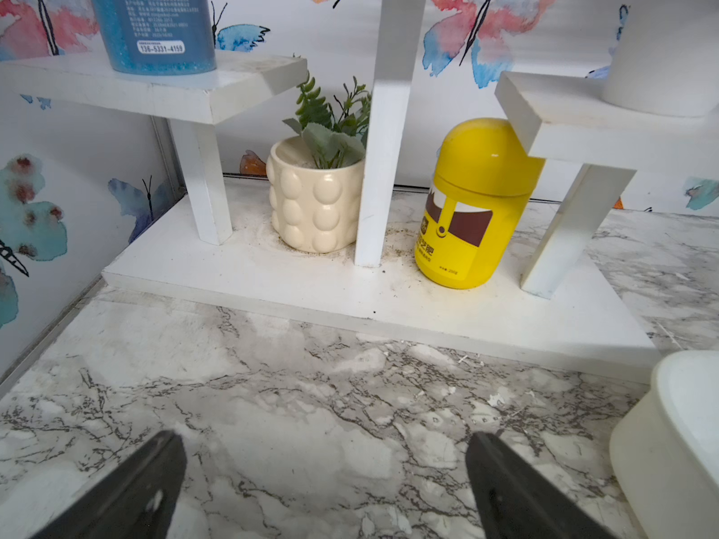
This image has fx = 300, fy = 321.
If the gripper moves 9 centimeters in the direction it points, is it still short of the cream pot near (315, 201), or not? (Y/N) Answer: Y.
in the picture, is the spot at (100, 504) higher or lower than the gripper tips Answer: In the picture, the spot at (100, 504) appears lower than the gripper tips.
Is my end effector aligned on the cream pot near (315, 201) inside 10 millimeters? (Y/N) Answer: N.
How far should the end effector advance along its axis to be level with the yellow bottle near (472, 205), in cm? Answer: Approximately 15.3 centimeters.
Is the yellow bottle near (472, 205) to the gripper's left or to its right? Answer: I'm going with right.
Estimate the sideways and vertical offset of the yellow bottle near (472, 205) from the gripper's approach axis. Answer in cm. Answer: Move 10.8 centimeters to the right and 3.1 centimeters up.
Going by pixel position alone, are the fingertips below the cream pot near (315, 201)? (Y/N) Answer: Y.
